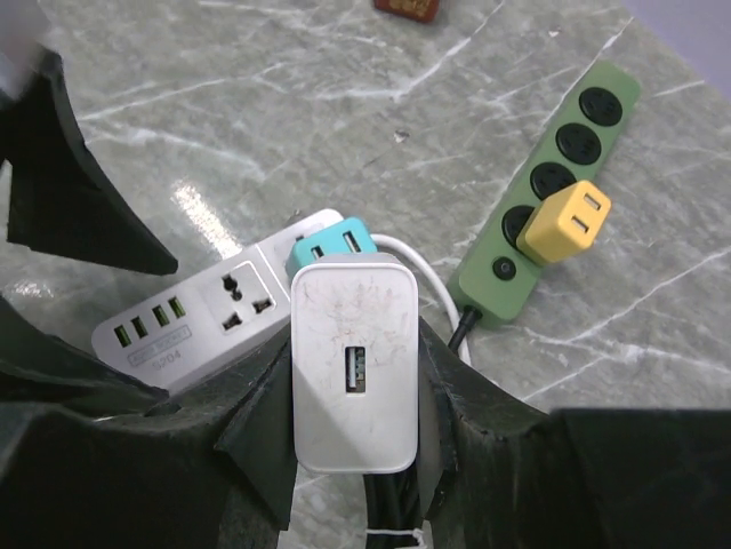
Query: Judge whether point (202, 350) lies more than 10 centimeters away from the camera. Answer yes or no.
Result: Yes
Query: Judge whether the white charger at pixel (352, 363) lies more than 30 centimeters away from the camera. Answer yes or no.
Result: No
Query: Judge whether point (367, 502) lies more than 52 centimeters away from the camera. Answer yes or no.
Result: No
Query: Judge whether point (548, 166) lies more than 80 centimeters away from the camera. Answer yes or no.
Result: No
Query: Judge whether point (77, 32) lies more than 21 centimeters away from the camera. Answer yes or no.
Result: Yes
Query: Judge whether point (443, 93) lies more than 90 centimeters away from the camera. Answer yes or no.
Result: No
